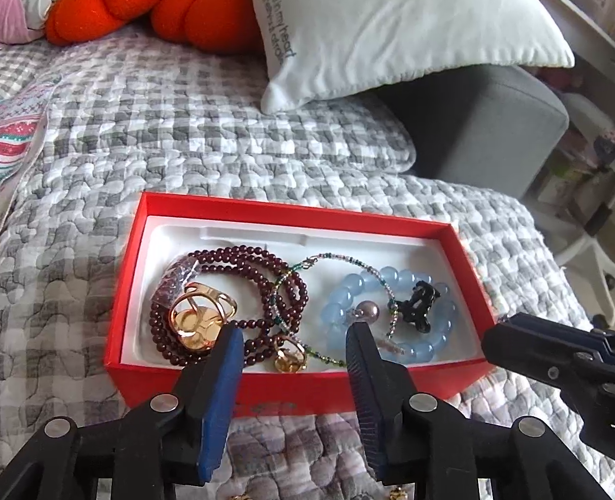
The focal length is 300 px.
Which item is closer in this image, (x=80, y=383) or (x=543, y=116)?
(x=80, y=383)

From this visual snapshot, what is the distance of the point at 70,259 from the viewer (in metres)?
0.194

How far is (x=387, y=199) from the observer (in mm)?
319

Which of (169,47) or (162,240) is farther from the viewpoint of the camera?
(169,47)

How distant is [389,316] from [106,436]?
140 millimetres

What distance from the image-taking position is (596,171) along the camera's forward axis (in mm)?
1107

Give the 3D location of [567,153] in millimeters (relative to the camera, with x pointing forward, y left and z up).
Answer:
(1127, -1019, 363)

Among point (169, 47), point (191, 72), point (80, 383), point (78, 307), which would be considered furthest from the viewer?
point (169, 47)

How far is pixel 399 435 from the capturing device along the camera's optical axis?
75 mm

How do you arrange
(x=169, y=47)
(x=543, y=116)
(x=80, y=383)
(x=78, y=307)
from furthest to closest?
(x=169, y=47), (x=543, y=116), (x=78, y=307), (x=80, y=383)

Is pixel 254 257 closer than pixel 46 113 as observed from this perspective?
Yes

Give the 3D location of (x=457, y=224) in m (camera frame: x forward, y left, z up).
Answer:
(0.322, -0.141, 0.022)

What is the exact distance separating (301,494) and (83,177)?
0.264 metres

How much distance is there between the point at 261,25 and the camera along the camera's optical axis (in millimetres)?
401

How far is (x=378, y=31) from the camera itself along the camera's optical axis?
0.337 m

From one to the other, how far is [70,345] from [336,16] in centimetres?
38.5

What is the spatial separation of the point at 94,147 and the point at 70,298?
0.189 m

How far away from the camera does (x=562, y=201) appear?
1244 millimetres

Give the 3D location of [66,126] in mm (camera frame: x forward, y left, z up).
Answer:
(302, 249, 125)

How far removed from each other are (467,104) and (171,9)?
471mm

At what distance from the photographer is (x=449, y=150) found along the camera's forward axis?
0.398 meters

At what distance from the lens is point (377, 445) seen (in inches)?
2.89

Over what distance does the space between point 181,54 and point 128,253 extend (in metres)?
0.472
